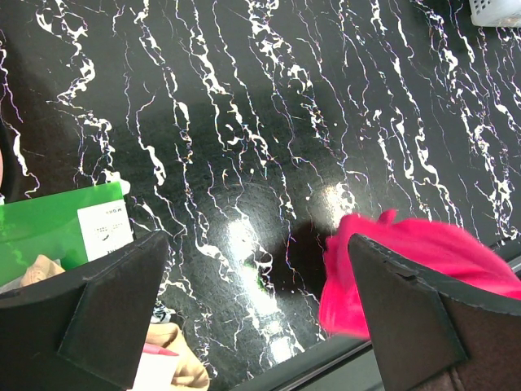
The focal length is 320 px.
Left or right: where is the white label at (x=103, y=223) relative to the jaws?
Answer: left
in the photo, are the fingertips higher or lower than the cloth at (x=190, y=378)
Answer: higher
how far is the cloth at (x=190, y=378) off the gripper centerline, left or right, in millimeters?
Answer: 79 left
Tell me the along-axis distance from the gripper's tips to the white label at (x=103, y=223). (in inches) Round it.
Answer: 5
